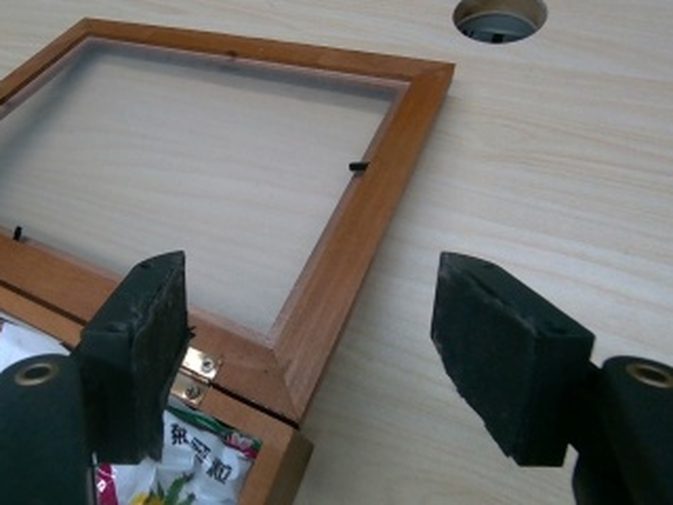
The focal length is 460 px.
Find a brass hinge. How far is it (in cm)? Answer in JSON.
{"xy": [198, 371], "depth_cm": 14.6}
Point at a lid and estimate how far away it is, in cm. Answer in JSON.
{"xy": [217, 146], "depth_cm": 25.9}
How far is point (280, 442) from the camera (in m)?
0.130
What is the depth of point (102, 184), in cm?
26.3
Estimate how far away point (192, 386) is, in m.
0.143
